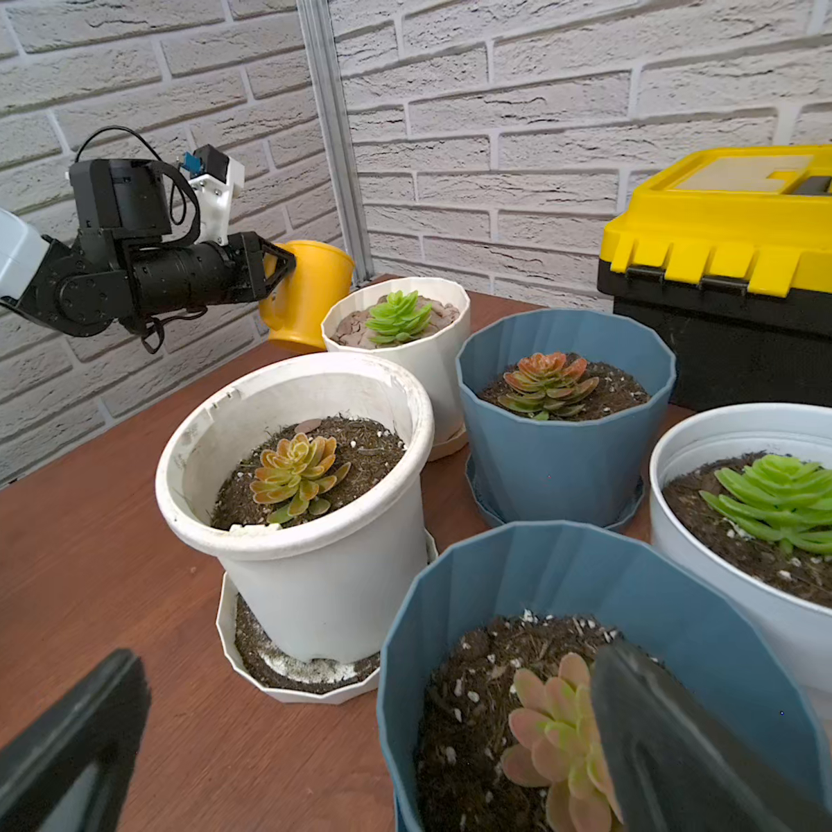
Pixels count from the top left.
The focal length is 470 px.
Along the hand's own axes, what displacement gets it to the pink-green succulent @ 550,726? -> 64 millimetres to the right, then 85 millimetres down, then 42 millimetres forward.
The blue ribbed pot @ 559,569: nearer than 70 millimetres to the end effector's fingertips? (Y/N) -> N.
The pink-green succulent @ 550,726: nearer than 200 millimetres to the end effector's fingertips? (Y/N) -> Y.
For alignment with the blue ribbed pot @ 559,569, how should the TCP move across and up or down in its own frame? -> 87 millimetres to the right, then 74 millimetres down.
